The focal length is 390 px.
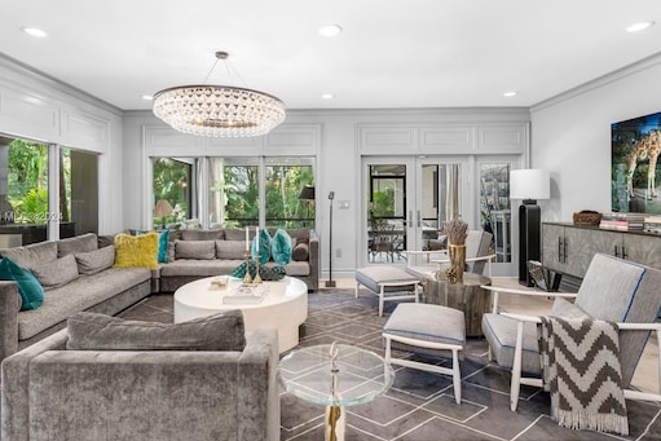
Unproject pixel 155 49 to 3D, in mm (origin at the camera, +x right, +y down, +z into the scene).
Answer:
(-1611, -1572, 3485)

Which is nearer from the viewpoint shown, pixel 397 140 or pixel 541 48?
pixel 541 48

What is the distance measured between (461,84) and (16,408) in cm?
501

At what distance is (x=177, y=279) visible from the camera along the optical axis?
4.83 metres

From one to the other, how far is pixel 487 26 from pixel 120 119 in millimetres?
5267

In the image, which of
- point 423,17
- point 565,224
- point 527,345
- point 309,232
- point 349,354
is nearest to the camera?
point 349,354

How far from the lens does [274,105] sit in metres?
3.33

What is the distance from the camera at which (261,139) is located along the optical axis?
5.97 meters

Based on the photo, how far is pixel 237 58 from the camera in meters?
3.73

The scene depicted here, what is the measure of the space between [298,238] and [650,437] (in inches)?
163

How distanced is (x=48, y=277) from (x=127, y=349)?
8.87 ft

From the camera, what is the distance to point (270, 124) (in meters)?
3.59

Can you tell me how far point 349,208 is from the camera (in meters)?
6.13

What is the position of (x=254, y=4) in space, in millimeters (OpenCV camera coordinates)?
(-543, -1528, 2710)

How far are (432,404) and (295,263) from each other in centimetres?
293

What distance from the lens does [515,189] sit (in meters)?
5.59

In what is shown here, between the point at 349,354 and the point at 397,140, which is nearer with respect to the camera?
the point at 349,354

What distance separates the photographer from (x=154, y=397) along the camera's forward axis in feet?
4.48

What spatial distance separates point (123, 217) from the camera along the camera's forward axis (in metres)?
6.02

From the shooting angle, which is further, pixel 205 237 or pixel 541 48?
pixel 205 237

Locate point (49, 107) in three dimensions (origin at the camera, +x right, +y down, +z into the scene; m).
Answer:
(-3.25, -1.30, 4.33)

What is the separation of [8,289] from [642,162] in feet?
18.7

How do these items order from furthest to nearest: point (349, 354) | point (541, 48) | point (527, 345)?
point (541, 48) → point (527, 345) → point (349, 354)
